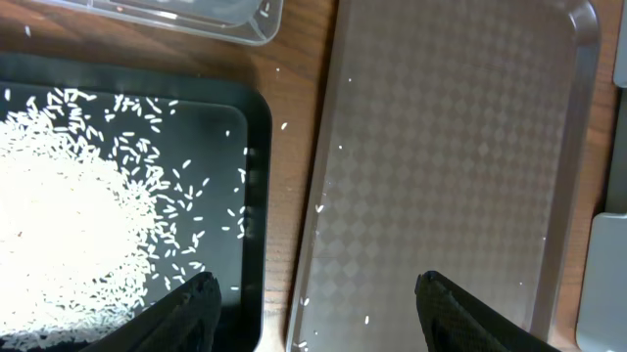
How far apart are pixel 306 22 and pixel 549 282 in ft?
1.21

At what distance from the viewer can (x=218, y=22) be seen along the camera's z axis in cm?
22.1

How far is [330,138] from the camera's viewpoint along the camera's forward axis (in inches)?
10.14

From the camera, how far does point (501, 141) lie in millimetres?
320

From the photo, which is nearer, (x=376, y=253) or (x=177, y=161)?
(x=177, y=161)

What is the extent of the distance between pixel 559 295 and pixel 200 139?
42.8 centimetres

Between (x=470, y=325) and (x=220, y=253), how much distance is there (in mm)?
200

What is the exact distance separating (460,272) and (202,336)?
0.29 meters

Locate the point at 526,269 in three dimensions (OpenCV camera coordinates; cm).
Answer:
(23.0, 10.2, 34.5)

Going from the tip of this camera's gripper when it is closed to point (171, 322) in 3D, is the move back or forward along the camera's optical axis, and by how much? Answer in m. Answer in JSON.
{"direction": "back", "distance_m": 0.024}

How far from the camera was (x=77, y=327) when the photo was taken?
0.21 meters

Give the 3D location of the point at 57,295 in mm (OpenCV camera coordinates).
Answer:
(-166, 77, 202)

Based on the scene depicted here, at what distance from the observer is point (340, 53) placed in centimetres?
25.5

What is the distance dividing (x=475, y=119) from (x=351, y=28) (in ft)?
0.49

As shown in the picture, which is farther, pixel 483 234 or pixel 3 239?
pixel 483 234

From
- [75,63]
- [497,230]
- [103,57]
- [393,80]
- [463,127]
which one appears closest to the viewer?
[75,63]

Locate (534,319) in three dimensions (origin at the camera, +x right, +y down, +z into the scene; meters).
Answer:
(0.243, 0.159, 0.350)

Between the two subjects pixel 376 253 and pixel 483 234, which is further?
pixel 483 234

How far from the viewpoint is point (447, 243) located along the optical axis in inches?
12.04

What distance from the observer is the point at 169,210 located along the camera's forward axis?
222mm

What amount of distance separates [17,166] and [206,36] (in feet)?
0.47

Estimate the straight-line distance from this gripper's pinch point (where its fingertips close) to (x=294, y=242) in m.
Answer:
0.17

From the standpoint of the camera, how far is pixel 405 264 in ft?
0.96

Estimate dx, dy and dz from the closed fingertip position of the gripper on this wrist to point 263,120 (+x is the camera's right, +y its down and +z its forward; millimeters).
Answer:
(-34, -71, 117)

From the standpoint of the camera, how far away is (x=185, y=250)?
0.23m

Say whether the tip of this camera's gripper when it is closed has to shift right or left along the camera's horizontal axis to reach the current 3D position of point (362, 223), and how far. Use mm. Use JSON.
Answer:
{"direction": "right", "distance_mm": 41}

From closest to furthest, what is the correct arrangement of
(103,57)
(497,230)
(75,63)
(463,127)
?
1. (75,63)
2. (103,57)
3. (463,127)
4. (497,230)
